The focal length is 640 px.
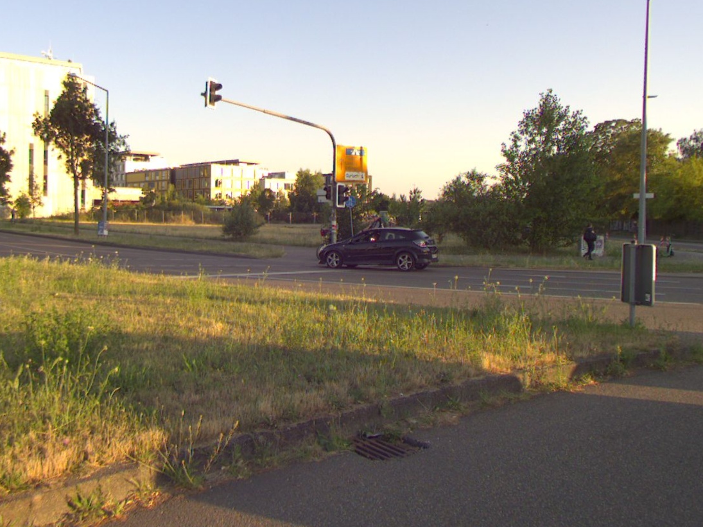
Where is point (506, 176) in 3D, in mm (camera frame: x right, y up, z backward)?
(7417, 4140, -32276)

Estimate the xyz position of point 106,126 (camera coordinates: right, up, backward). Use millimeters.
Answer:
(-17054, 9199, -42156)

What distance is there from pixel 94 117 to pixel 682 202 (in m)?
60.1

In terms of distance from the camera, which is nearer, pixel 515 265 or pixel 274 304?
pixel 274 304

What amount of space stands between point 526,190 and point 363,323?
26508mm

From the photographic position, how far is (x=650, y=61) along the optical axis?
2455cm

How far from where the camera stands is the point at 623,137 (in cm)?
8085

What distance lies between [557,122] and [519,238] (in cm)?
637

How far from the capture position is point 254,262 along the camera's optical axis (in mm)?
23007

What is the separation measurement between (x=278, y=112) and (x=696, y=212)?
60.3 m

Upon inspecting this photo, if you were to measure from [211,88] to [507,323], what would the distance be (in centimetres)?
1572

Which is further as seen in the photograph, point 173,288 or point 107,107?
point 107,107

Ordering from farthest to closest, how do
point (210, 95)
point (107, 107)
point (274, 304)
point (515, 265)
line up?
1. point (107, 107)
2. point (515, 265)
3. point (210, 95)
4. point (274, 304)

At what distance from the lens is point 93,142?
43.8m

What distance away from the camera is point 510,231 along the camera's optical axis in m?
33.5

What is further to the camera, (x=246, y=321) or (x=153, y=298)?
(x=153, y=298)

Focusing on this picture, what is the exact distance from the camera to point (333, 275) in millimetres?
18144

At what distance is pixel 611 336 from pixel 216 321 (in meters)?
4.61

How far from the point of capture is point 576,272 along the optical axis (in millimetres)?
21088

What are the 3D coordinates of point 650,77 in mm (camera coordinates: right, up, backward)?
(10646, 6524, -24529)

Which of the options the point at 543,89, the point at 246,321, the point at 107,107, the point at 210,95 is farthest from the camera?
the point at 107,107

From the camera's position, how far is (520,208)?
3405cm

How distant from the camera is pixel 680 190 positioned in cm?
7200
